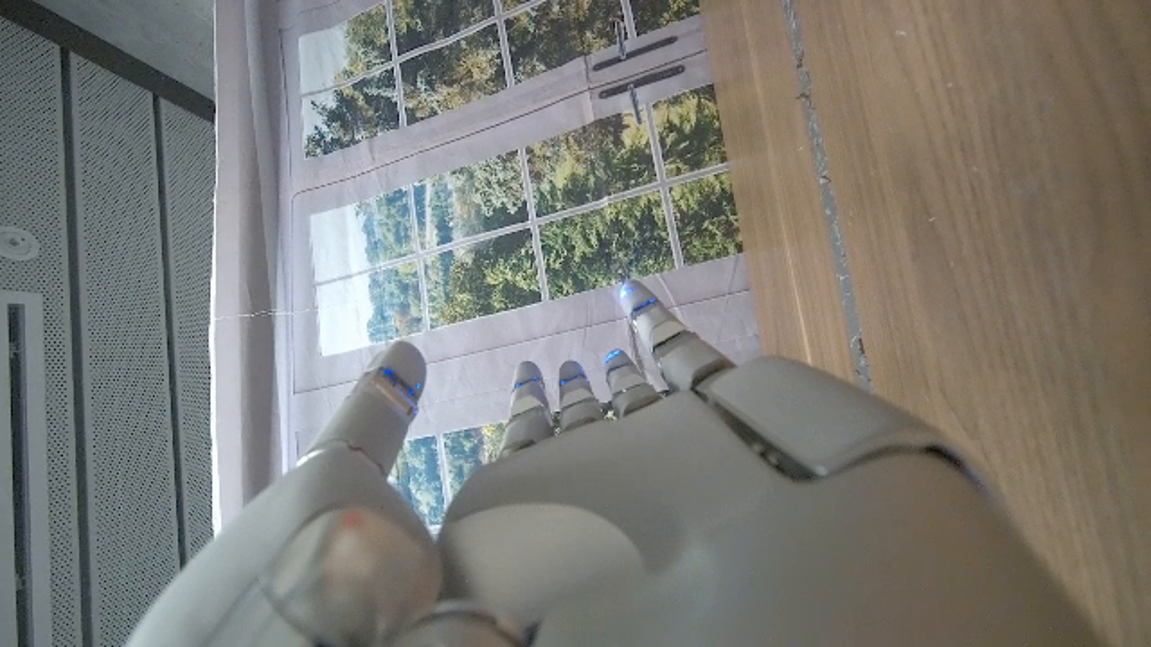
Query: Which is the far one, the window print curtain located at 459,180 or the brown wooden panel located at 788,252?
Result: The window print curtain.
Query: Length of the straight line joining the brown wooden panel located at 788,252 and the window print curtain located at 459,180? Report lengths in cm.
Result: 49.3 cm.
